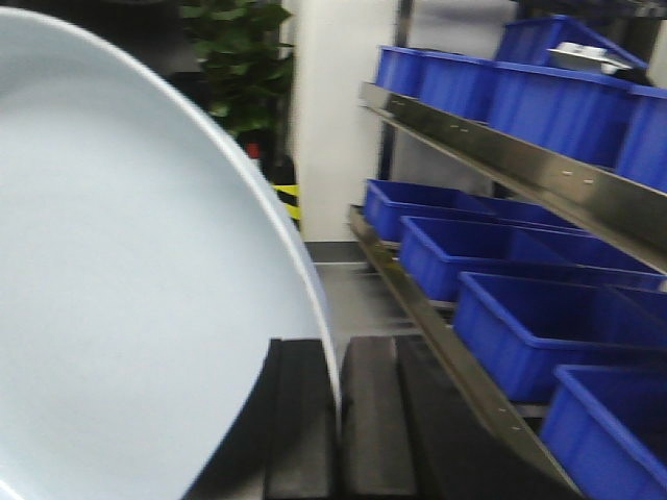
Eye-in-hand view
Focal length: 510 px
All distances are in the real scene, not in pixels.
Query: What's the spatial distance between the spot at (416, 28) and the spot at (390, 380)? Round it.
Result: My estimate is 7 feet.
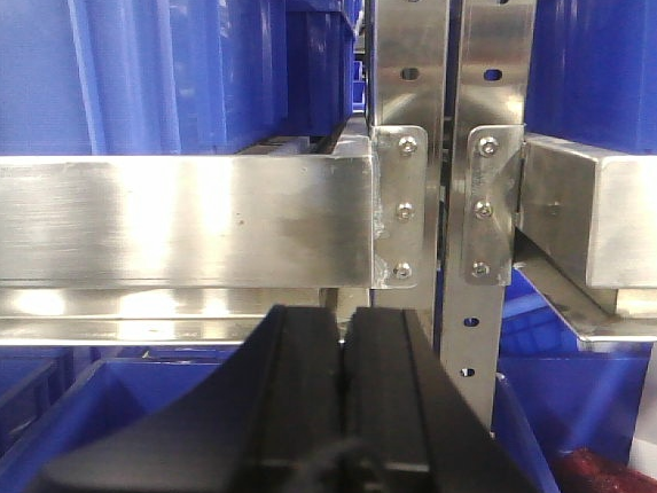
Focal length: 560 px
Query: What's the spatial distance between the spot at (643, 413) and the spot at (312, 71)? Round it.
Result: My estimate is 3 feet.
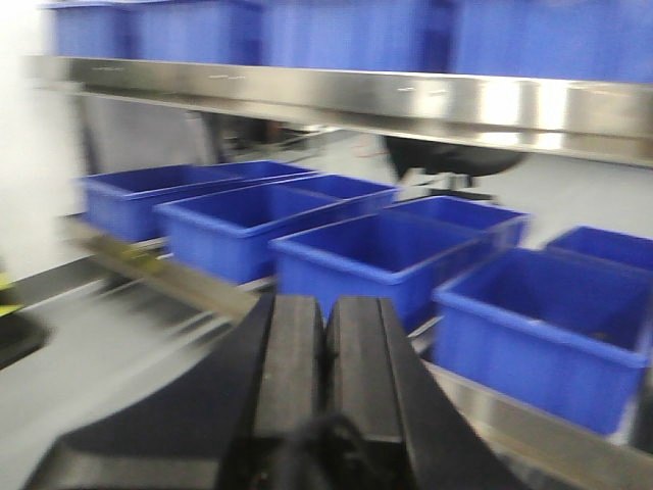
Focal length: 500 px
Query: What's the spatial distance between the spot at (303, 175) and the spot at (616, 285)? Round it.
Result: My estimate is 4 feet.
